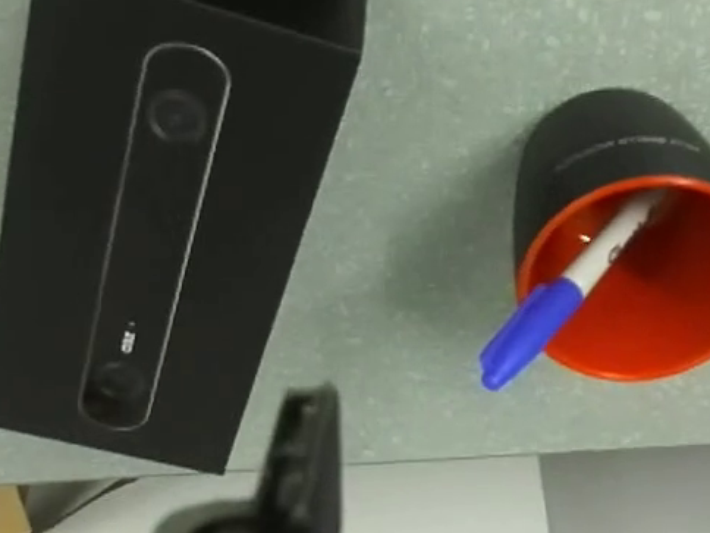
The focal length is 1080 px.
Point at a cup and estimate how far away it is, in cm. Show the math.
Position in the image: (671, 309)
Edge pixels: (578, 371), (703, 137)
Span in pixels = sqrt((703 - 578)**2 + (371 - 137)**2) = 265 px
Physical span ~ 9.7 cm
Depth = focal length * physical span / span in pixels = 1080 * 9.7 / 265 = 39.5 cm
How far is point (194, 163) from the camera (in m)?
0.361
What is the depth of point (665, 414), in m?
0.538
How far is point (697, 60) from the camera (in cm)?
42.5
